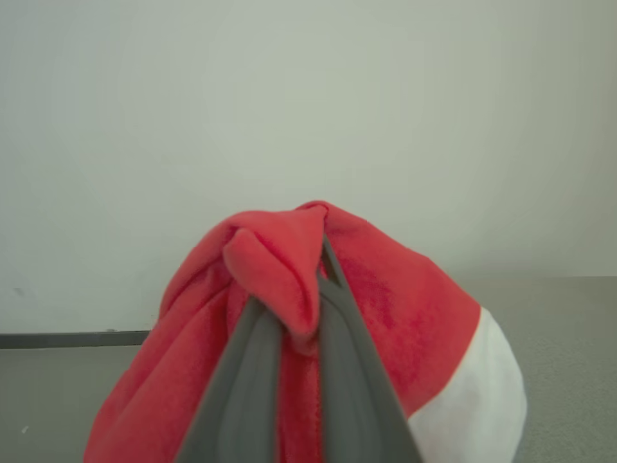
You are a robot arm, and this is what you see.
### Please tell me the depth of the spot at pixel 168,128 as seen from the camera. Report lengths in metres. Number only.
0.595

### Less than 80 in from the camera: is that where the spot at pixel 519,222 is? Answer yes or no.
Yes.

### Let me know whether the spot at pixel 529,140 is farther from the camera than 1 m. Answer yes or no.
No.

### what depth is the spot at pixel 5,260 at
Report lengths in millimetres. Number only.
630

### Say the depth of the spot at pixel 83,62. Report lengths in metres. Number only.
0.519

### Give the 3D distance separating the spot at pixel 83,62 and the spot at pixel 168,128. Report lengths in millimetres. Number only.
176

